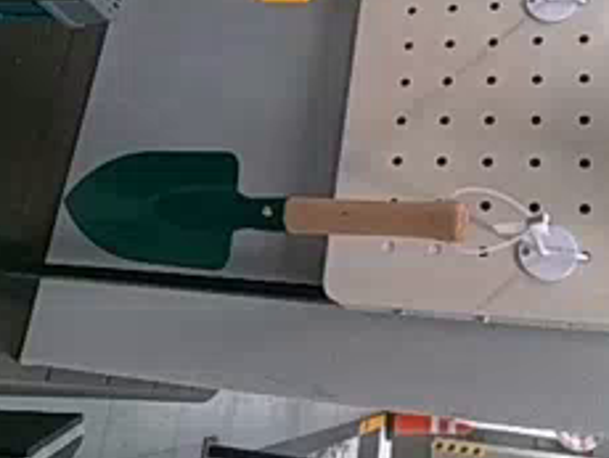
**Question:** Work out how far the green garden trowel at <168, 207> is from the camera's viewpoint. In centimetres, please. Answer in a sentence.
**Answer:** From where the picture was taken, the green garden trowel at <168, 207> is about 29.6 cm away.

